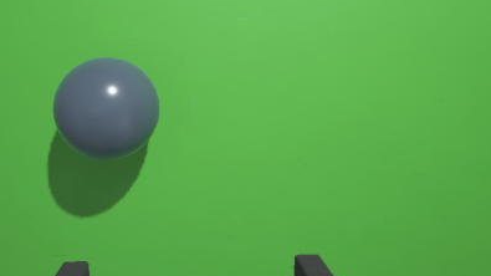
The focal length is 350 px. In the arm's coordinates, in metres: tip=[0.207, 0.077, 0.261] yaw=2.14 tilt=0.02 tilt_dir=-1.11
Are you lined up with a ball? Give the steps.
Ball: pixel (106, 108)
Going straight down, the gripper lands at: (194, 148)
Offset right in the picture ≈ -0.053 m
Offset up in the picture ≈ 0.041 m
Picture right, in the arm's axes = (cos(yaw), sin(yaw)) = (cos(2.14), sin(2.14)) = (-0.539, 0.842)
Picture up, in the arm's axes = (-sin(yaw), cos(yaw)) = (-0.842, -0.539)
Move = offset right × picture right + offset up × picture up = -0.053 × (-0.539, 0.842) + 0.041 × (-0.842, -0.539) = (-0.006, -0.067) m
Goal = tip + move = (0.207, 0.077) + (-0.006, -0.067) = (0.201, 0.010) m
Length of the move = √((-0.006)² + (-0.067)²) = 0.067 m
Lined up (within 0.02 m)? 0.067 ≥ 0.02, so no
